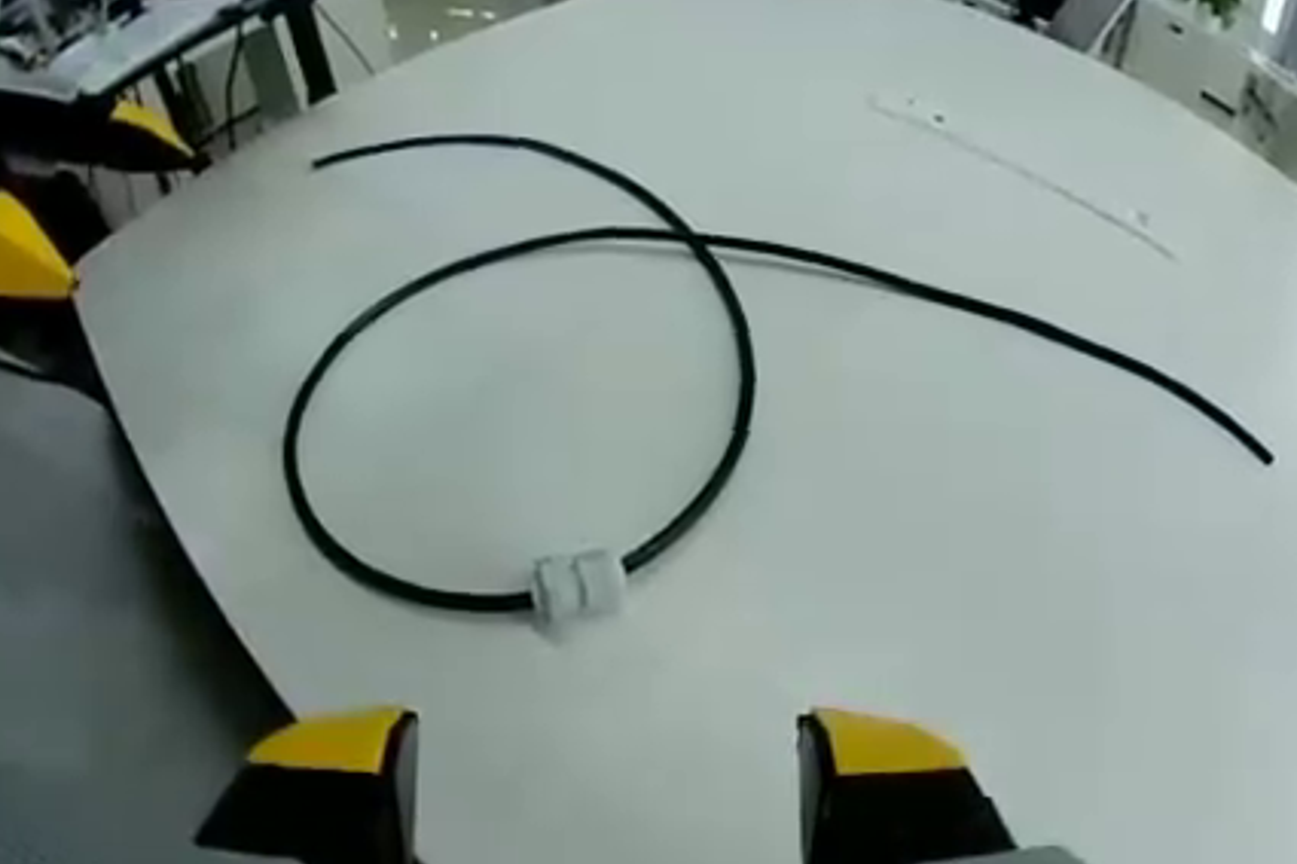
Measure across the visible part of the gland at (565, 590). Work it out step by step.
True size: about 3.3 cm
Opposite edges: (531, 595), (625, 583)
Size in pixels = sqrt((625 - 531)^2 + (595 - 583)^2) = 95 px
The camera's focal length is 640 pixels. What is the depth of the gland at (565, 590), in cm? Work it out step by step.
Distance = focal length * true size / size in pixels = 640 * 3.3 / 95 = 22.2 cm
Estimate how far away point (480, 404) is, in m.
0.283
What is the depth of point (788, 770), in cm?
18.1
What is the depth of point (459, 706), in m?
0.201
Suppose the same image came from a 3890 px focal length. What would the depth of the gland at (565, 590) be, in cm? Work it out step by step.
Distance = focal length * true size / size in pixels = 3890 * 3.3 / 95 = 135.1 cm
